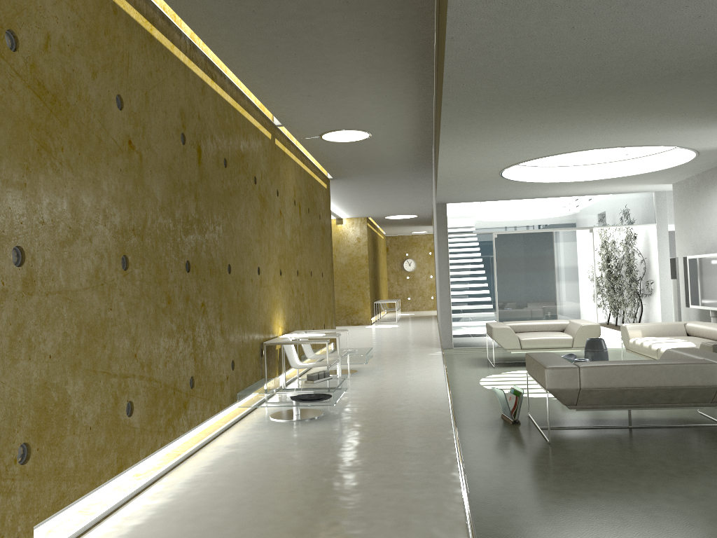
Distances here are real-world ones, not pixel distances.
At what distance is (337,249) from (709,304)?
38.8 feet

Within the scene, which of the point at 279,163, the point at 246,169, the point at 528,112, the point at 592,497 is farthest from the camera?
the point at 279,163

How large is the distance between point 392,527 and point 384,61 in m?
4.13

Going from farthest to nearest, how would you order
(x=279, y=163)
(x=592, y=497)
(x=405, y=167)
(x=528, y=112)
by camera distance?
1. (x=405, y=167)
2. (x=279, y=163)
3. (x=528, y=112)
4. (x=592, y=497)

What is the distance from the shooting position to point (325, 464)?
4.36m

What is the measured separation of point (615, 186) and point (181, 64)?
7.88m

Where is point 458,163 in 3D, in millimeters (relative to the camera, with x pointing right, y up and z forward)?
(1238, 1308, 7706)

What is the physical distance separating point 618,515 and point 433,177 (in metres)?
9.51

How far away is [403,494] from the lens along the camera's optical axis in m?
3.69

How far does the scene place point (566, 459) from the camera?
425cm

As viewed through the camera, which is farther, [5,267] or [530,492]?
[530,492]

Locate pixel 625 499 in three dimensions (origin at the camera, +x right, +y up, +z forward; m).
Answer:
(1.49, -1.28, 3.45)

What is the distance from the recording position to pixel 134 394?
3.88 meters

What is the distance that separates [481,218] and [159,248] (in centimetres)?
809

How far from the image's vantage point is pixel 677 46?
401 centimetres

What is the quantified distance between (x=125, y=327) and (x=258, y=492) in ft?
4.28

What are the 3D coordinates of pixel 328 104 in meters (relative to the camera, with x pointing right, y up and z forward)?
(-0.34, 1.86, 7.00)

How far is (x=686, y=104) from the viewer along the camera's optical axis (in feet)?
17.7

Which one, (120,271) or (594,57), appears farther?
(594,57)

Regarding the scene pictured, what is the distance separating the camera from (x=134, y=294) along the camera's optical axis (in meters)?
3.94

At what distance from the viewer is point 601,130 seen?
626cm

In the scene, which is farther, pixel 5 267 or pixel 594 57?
pixel 594 57

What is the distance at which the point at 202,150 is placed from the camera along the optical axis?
17.3 feet
